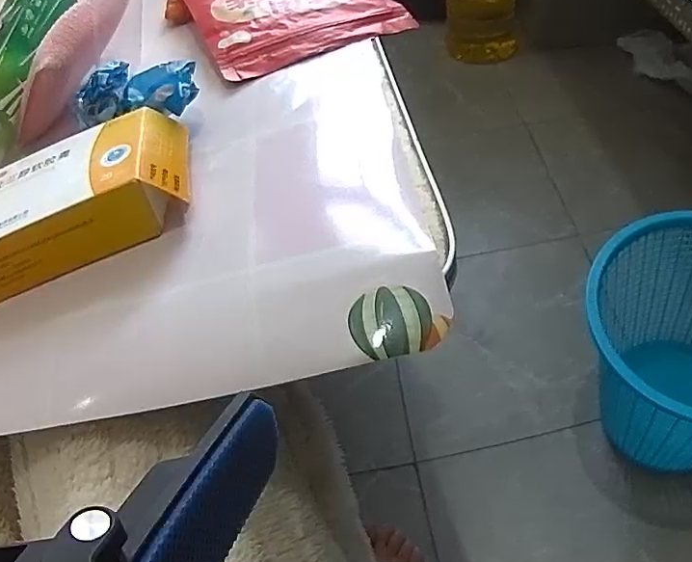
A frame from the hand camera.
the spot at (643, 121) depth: 94.1 centimeters
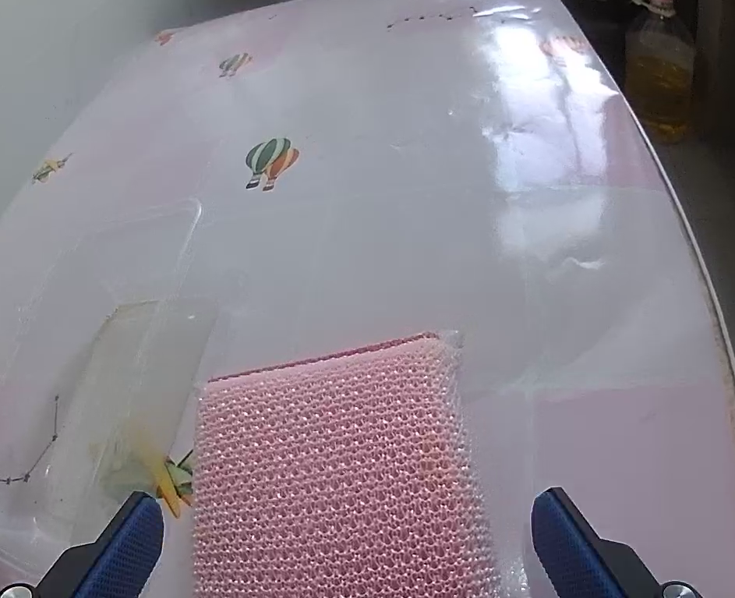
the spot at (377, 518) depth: 10.3 centimeters
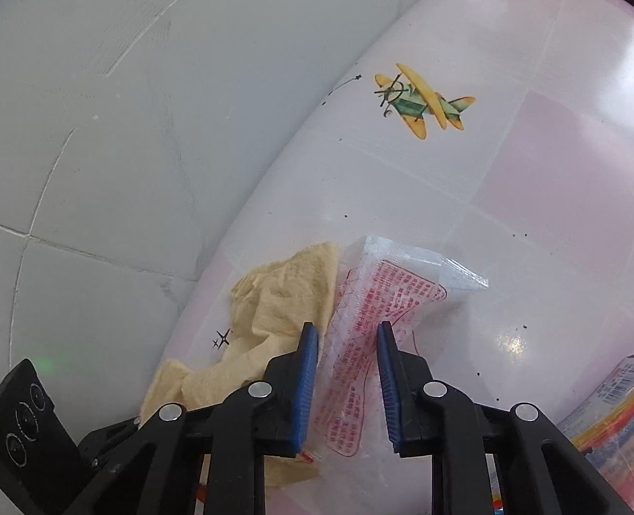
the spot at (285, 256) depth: 20.1 centimeters
